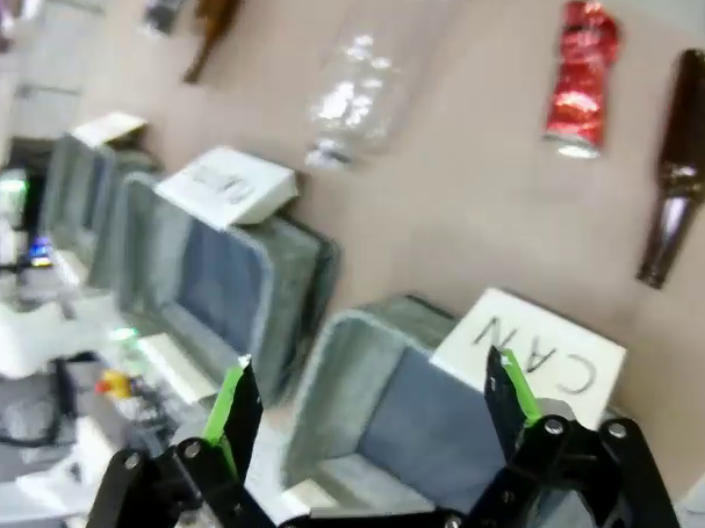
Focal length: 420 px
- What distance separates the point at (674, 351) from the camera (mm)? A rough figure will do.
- 266 mm.
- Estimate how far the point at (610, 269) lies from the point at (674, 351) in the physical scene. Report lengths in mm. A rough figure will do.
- 89 mm.
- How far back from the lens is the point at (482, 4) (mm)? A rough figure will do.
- 359 mm.
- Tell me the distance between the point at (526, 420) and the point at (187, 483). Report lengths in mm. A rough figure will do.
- 89 mm.
